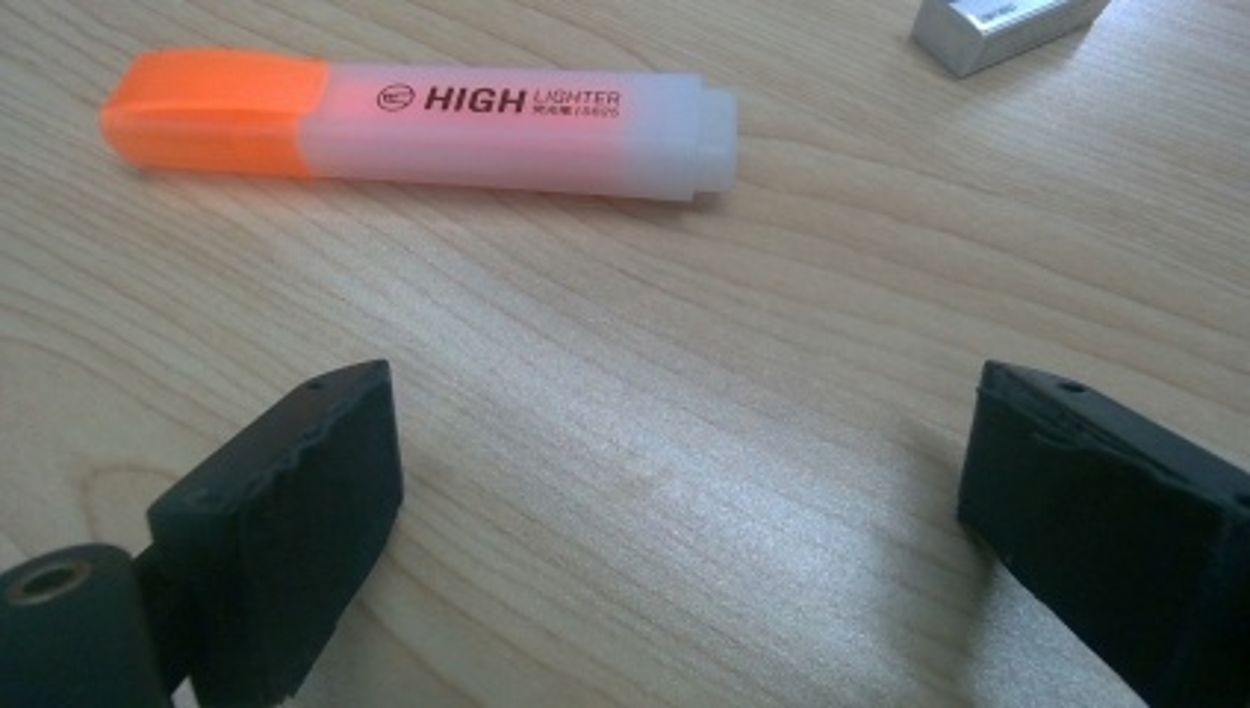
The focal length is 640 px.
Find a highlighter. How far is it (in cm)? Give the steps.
Pixel: (237, 110)
Edges: (105, 106), (735, 140)
Span in the image = √((735 - 105)² + (140 - 106)²) = 631 px
Real span ≈ 12.0 cm
Distance from the camera = focal length × real span / span in the image = 640 × 12.0 / 631 = 12.2 cm
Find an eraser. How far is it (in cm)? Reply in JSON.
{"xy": [974, 33], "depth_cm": 13.5}
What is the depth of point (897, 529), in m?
0.097
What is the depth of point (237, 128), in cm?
11.9
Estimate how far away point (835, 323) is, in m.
0.113
